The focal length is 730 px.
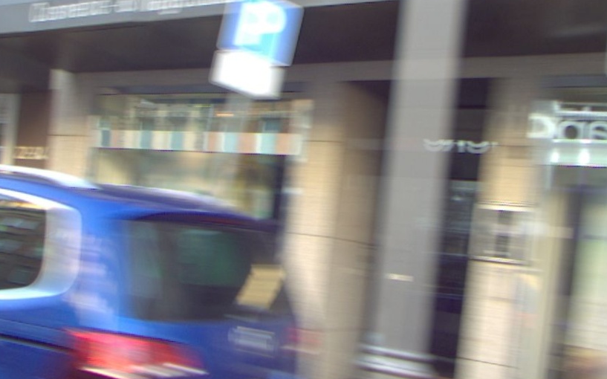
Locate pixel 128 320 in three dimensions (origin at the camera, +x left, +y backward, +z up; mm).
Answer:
(722, -2974, -522)

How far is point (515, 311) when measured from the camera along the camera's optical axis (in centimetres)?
594

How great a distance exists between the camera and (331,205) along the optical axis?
6.99 metres

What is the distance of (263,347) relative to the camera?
11.3 feet

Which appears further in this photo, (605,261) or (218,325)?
(605,261)

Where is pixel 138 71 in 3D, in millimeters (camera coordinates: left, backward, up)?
(1857, -8351, 1255)

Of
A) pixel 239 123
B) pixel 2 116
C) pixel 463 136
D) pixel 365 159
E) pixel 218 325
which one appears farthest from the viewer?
pixel 2 116

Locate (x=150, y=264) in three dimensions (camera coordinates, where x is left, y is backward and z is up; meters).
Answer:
(0.64, -3.04, -0.31)

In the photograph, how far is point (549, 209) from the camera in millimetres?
6418

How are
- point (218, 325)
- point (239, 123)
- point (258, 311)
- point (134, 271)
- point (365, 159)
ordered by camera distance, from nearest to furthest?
point (134, 271) < point (218, 325) < point (258, 311) < point (365, 159) < point (239, 123)

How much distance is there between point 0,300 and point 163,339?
2.39 feet

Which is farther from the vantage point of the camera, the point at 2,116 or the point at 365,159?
the point at 2,116

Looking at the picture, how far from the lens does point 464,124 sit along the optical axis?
833 centimetres

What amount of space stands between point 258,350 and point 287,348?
29cm

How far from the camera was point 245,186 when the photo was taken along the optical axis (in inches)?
322

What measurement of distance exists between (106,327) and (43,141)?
22.9 feet

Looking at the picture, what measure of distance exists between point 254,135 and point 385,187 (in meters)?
1.50

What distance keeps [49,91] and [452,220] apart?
5.21 m

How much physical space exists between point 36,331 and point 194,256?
0.72 meters

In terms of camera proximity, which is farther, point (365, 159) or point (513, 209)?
point (365, 159)

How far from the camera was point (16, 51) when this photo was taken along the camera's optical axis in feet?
26.6

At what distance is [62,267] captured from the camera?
2.92 m

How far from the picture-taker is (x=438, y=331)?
7.46m
